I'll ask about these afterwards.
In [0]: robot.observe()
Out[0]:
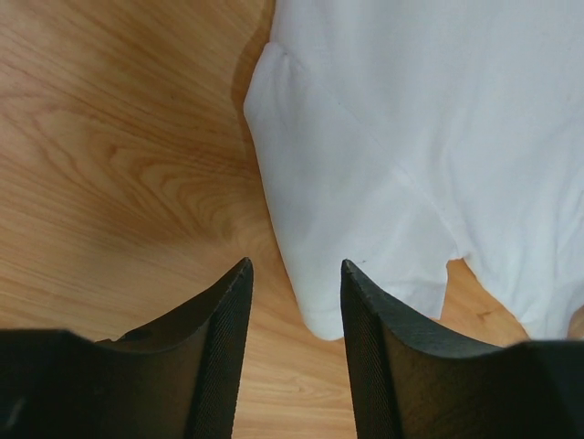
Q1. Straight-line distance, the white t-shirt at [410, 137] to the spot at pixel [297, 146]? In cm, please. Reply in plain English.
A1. Between the white t-shirt at [410, 137] and the spot at pixel [297, 146], the distance is 6.4 cm.

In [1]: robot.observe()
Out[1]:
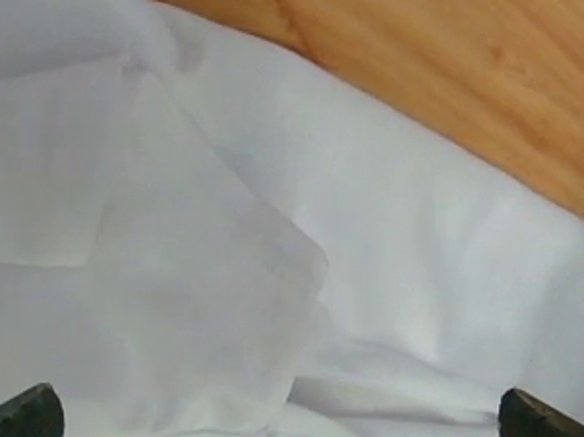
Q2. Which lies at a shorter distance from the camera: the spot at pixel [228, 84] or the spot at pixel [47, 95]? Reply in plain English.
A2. Between the spot at pixel [228, 84] and the spot at pixel [47, 95], the one that comes first in depth is the spot at pixel [47, 95].

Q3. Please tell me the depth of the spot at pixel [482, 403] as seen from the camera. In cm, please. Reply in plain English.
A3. The z-distance from the camera to the spot at pixel [482, 403] is 36.0 cm.

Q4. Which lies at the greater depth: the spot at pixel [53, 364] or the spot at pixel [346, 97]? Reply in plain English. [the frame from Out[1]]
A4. Between the spot at pixel [53, 364] and the spot at pixel [346, 97], the more distant from the lens is the spot at pixel [346, 97].

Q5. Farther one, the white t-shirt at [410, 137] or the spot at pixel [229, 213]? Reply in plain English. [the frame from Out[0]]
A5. Of the pair the white t-shirt at [410, 137] and the spot at pixel [229, 213], the one farther out is the white t-shirt at [410, 137].

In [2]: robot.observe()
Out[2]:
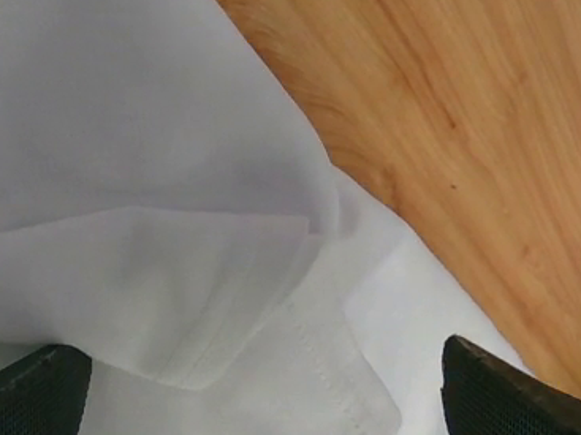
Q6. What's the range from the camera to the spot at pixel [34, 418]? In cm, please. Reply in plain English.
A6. Looking through the camera, the spot at pixel [34, 418] is about 11.0 cm away.

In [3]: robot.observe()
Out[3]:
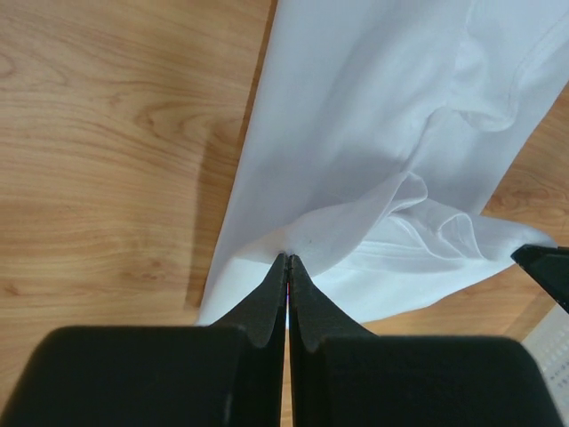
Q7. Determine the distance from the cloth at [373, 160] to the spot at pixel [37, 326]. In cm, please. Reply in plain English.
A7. The distance of the cloth at [373, 160] from the spot at pixel [37, 326] is about 23.7 cm.

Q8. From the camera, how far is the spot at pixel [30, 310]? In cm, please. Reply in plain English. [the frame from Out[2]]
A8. The camera sees the spot at pixel [30, 310] at a depth of 13.0 cm.

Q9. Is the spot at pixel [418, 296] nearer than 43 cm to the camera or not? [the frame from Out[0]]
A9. Yes.

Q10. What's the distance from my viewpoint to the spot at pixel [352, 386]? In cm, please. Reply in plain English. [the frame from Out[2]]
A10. The camera depth at the spot at pixel [352, 386] is 21.7 cm.

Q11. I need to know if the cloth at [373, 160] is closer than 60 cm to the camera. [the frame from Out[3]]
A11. Yes.

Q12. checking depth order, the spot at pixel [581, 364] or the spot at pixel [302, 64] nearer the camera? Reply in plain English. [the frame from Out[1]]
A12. Looking at the spot at pixel [581, 364] and the spot at pixel [302, 64], the camera sits closer to the spot at pixel [302, 64].

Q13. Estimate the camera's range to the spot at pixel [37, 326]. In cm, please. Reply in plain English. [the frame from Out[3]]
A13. The depth of the spot at pixel [37, 326] is 21.4 cm.

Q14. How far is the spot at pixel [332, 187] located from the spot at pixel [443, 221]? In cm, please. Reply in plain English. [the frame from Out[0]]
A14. A straight line from the spot at pixel [332, 187] to the spot at pixel [443, 221] would be 9.6 cm long.

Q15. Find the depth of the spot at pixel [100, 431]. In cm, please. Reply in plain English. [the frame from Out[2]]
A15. Looking through the camera, the spot at pixel [100, 431] is about 15.3 cm away.

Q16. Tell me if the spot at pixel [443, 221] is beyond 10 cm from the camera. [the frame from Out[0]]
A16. Yes.

